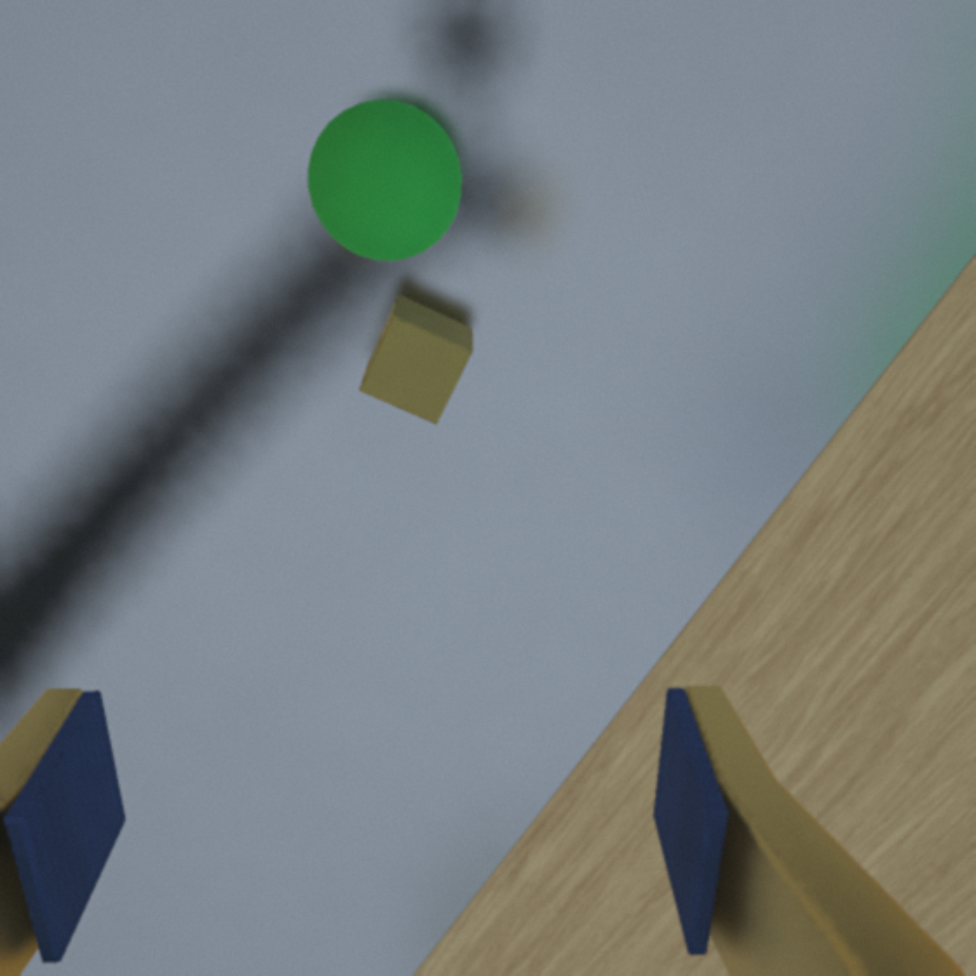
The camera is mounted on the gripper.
Verify: TCP axis passes within 30 mm of the ball seen at x=384, y=180.
(1) Yes (2) No
(2) No
the surface at x=729, y=18 relative to the jaws, all three axes please
(1) left by 85 mm, up by 96 mm, forward by 195 mm (2) right by 85 mm, down by 96 mm, forward by 195 mm (3) right by 85 mm, up by 96 mm, forward by 195 mm (4) left by 85 mm, down by 96 mm, forward by 195 mm
(3) right by 85 mm, up by 96 mm, forward by 195 mm
Looking down the gripper's axis, how far ahead of the tips is the ball seen at x=384, y=180?
(1) 154 mm (2) 104 mm (3) 228 mm (4) 70 mm
(1) 154 mm
whats the distance to the cube seen at x=417, y=359 from the gripper fingers
(1) 373 mm (2) 172 mm (3) 79 mm (4) 809 mm
(2) 172 mm
How far should the end effector advance along its axis to be level with the surface at x=94, y=333?
(1) 99 mm (2) 140 mm (3) 70 mm (4) 198 mm
(4) 198 mm
How far ahead along the tool axis is the surface at x=101, y=434 from the TCP?
(1) 98 mm (2) 49 mm (3) 199 mm
(3) 199 mm
Horizontal and vertical move so the jaws point at the surface at x=94, y=333?
(1) right by 110 mm, up by 5 mm (2) left by 110 mm, up by 5 mm
(2) left by 110 mm, up by 5 mm
Relative to my fingertips, how far to the side is the surface at x=101, y=434?
(1) left by 114 mm (2) right by 114 mm
(1) left by 114 mm
